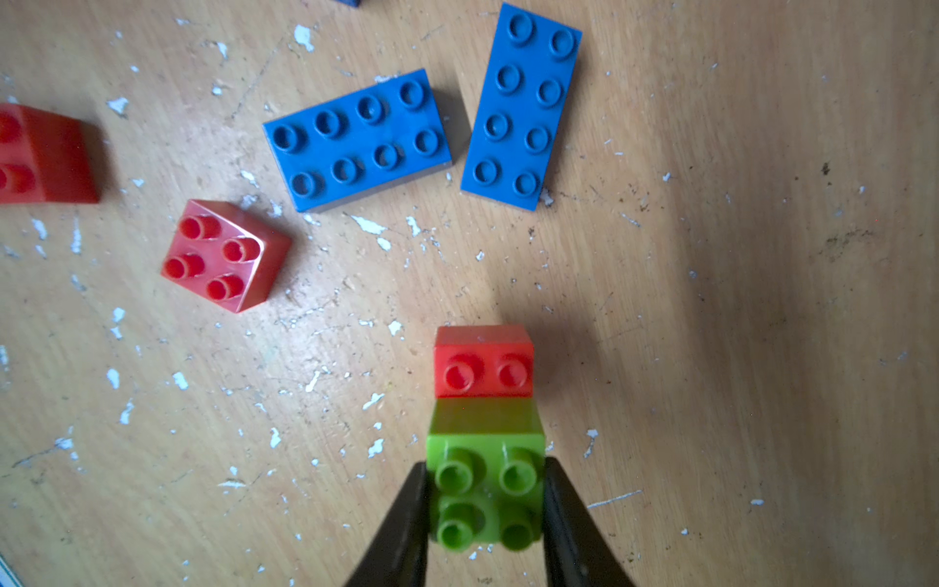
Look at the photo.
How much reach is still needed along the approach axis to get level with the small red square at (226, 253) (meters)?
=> 0.054 m.
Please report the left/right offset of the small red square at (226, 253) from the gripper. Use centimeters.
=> Left: 9.5 cm.
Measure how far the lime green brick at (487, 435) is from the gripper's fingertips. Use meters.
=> 0.024 m.
